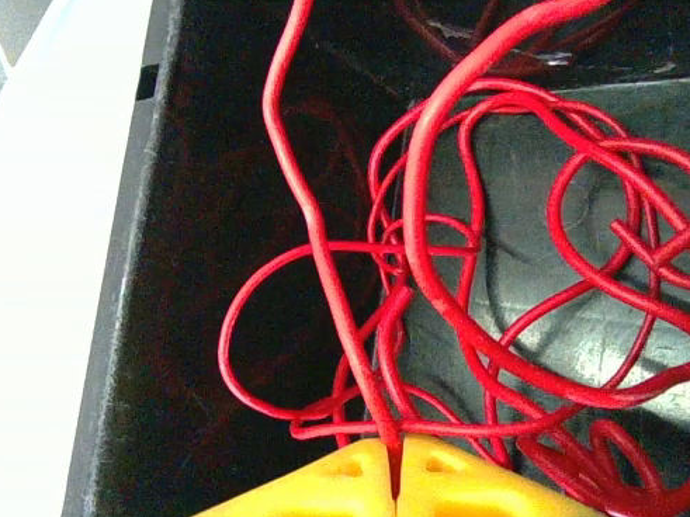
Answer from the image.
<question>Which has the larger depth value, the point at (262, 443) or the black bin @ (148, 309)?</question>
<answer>point at (262, 443)</answer>
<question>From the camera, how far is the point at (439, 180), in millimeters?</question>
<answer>154</answer>
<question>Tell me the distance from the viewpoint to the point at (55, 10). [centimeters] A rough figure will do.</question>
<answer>13</answer>
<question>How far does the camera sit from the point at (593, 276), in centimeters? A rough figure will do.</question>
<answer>11</answer>
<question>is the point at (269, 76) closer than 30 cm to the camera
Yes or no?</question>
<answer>yes</answer>
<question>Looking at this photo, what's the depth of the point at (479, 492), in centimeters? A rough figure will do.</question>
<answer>7</answer>
